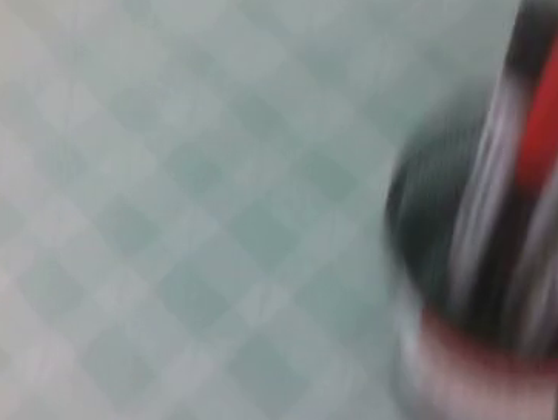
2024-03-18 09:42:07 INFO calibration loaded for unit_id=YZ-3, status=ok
Q: Report the point-to-point distance between the holder at (490, 326) and the spot at pixel (494, 125). Give it in meters.
A: 0.066 metres.
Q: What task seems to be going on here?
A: Possibly putting pens in or taking them out
Q: Does the camera see the spot at pixel (398, 230) from a shorter distance than the spot at pixel (350, 255)? True or false?
A: True.
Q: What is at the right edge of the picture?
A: A cup holding pens
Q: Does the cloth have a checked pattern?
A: Yes, it does.
Q: how far the spot at pixel (205, 402) from the spot at pixel (37, 179)
Give it in meters.
A: 0.152 metres.
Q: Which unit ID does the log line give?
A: The unit ID is YZ-3.
Q: Work out which of the holder at (490, 326) and the spot at pixel (57, 368) is closer to the camera.
A: The holder at (490, 326).
